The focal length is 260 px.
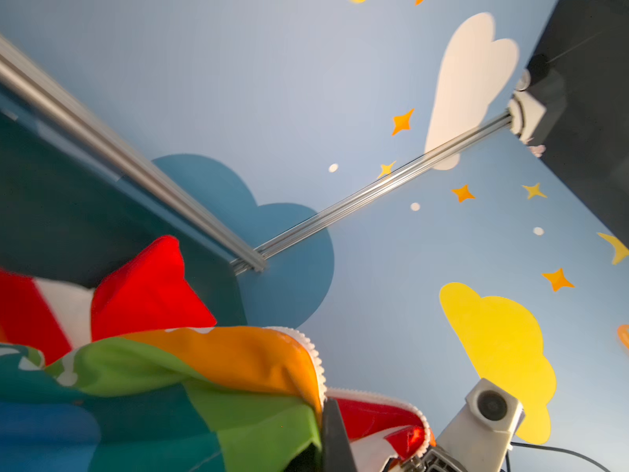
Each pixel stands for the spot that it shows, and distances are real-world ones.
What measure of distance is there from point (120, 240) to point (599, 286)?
944 mm

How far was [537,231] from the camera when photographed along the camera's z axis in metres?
0.632

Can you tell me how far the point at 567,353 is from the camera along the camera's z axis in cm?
53.2

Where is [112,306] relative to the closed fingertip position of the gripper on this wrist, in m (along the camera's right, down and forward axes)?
(-0.224, 0.016, 0.198)

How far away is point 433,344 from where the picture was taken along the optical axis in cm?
60.0

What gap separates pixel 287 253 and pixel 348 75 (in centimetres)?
45.4

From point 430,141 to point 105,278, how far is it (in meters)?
0.749

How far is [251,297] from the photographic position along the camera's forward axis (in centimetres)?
76.2

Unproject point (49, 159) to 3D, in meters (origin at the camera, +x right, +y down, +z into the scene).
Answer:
(-0.372, -0.099, 0.381)

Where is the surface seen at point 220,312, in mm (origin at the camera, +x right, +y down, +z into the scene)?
(-219, 169, 604)

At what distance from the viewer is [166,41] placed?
1.224 ft

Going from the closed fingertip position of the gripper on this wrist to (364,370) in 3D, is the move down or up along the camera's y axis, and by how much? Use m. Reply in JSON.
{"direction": "down", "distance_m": 0.248}

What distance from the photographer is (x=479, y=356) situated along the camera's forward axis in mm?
570

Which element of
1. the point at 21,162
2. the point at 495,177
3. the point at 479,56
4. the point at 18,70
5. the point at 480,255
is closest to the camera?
the point at 18,70

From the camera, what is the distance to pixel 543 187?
0.664 meters

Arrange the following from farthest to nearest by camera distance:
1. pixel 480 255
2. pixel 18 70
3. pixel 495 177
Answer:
pixel 495 177
pixel 480 255
pixel 18 70

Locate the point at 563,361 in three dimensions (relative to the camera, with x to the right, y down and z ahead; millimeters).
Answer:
(520, 245, 529)

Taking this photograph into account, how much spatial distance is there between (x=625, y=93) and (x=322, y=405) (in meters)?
2.662

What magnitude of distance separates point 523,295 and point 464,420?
19.78 inches

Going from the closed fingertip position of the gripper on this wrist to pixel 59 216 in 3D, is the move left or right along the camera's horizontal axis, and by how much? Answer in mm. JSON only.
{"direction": "left", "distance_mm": 336}

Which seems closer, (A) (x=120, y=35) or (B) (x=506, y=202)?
(A) (x=120, y=35)

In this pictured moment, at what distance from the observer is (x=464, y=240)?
0.668 m

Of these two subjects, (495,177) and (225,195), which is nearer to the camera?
(225,195)

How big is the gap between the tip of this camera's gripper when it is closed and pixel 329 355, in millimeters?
605

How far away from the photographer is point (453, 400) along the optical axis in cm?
55.1

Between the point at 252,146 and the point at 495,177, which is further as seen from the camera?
the point at 495,177

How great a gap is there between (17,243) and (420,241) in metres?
0.729
